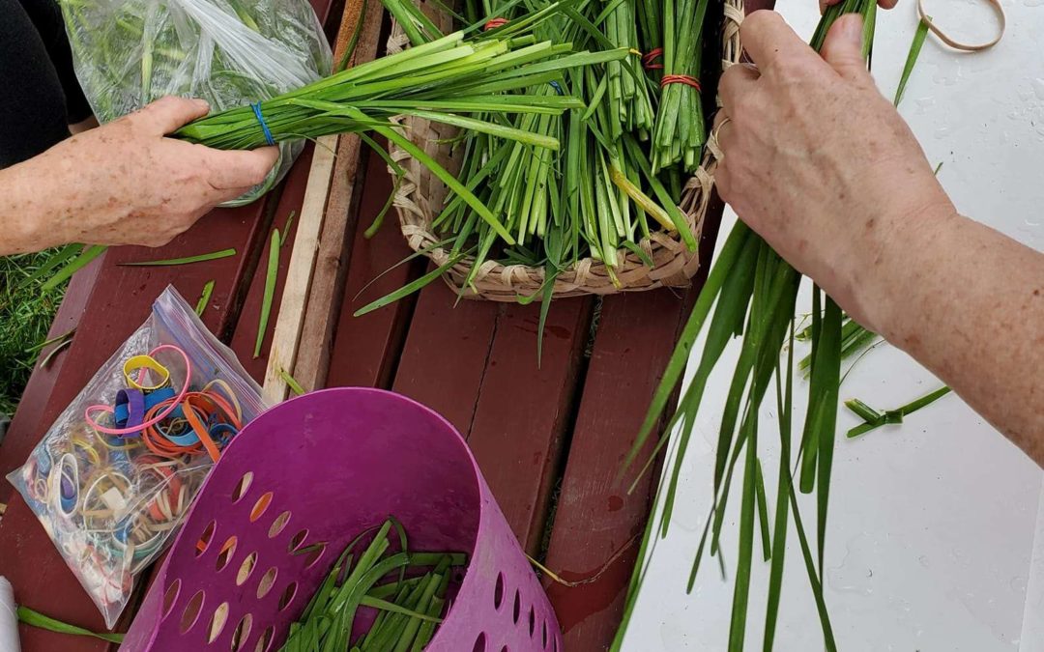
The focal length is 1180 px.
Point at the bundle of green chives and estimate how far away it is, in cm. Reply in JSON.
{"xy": [427, 95], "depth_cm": 65.0}
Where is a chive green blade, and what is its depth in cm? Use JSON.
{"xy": [269, 290], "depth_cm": 82.9}
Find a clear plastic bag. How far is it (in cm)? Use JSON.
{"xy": [132, 457], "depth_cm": 80.6}
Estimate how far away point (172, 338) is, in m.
0.826
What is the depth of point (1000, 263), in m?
0.510
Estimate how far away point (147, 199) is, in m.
0.648
